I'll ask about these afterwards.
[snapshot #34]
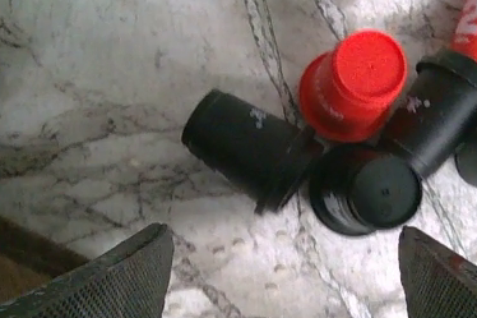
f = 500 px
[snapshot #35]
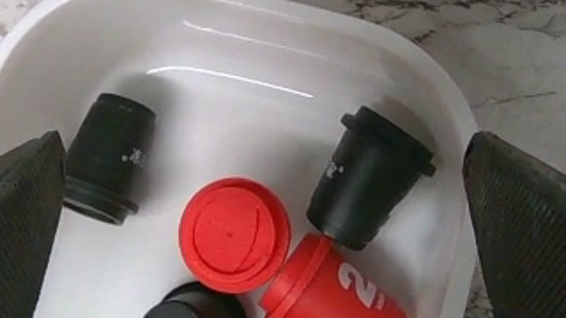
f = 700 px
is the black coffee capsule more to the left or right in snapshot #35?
Right.
